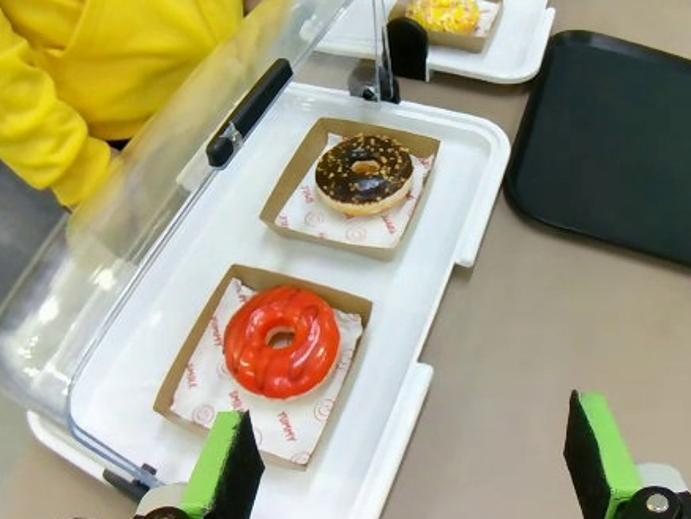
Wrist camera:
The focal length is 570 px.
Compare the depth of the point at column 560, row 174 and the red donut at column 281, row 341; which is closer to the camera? the red donut at column 281, row 341
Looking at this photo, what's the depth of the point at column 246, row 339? 43.2 cm
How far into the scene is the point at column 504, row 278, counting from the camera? 48.2 cm
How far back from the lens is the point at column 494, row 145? 54.3 cm
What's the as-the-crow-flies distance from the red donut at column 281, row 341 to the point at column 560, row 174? 32.0 cm
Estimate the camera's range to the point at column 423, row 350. 45.1 cm
